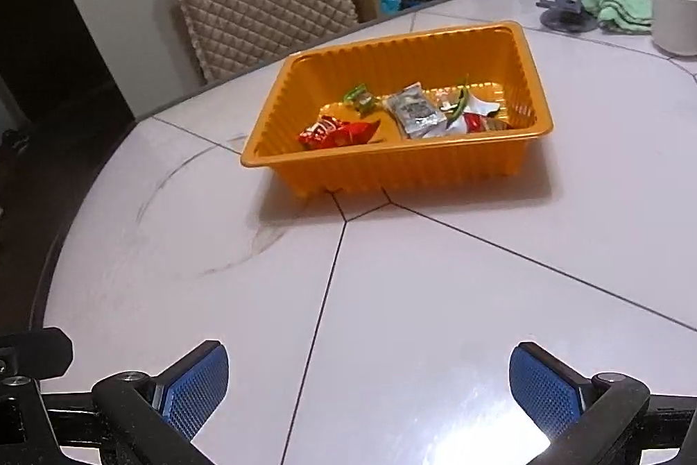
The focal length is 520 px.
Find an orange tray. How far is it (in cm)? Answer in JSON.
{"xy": [492, 56], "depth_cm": 55.9}
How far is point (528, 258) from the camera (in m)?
0.402
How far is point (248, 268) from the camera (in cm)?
46.3
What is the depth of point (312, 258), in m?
0.454
